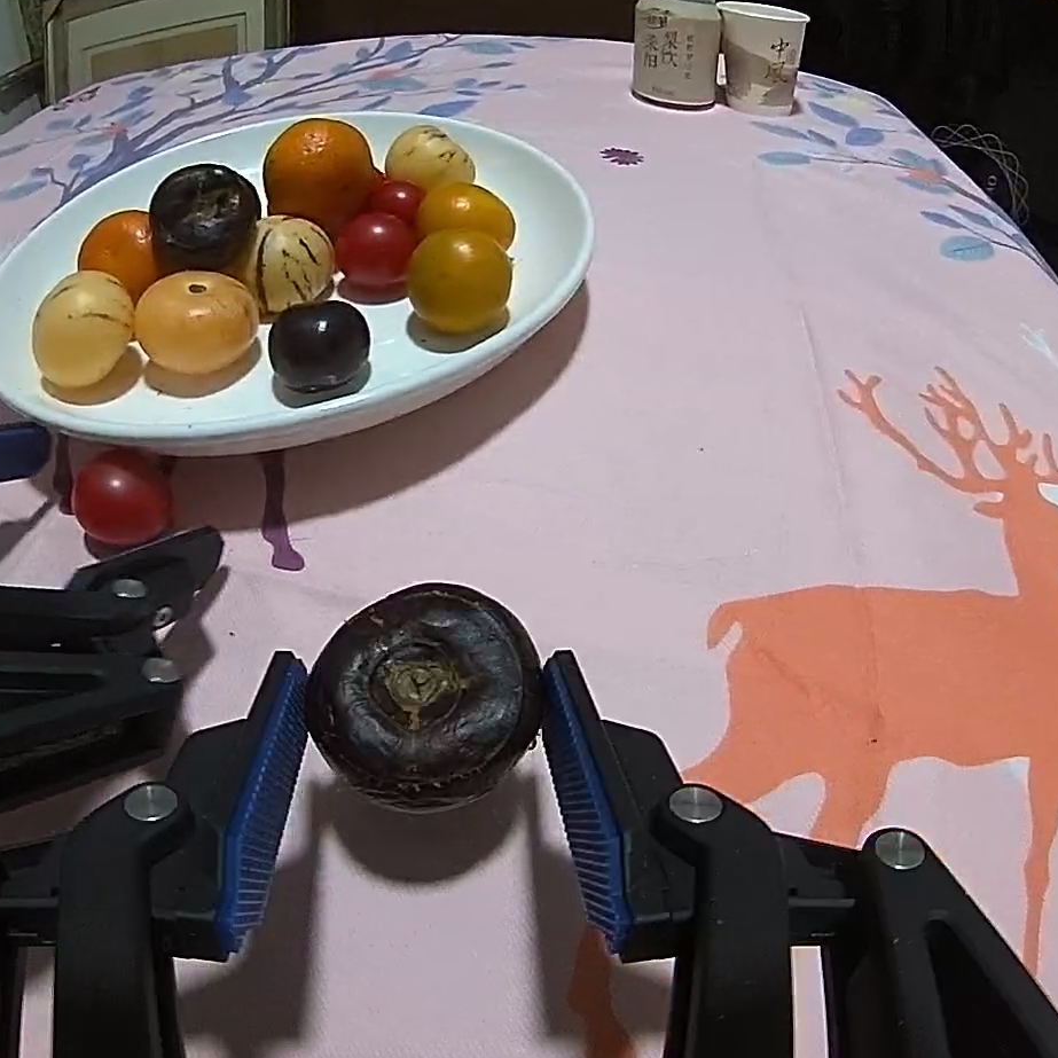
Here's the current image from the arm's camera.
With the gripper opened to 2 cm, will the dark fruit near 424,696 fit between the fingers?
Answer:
nope
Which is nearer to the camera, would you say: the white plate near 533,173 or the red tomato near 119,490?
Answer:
the red tomato
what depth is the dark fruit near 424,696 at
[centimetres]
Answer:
approx. 11.6 cm
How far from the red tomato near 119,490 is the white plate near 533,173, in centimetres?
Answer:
approx. 22.3 cm
